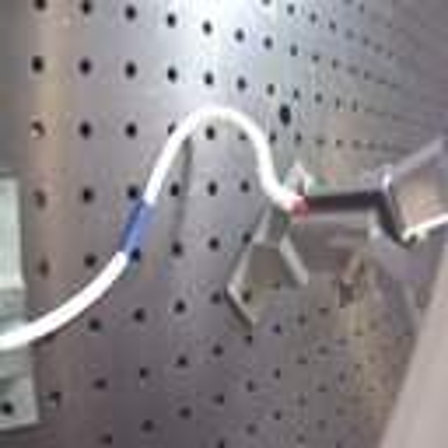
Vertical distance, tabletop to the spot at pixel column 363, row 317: 0.0 in.
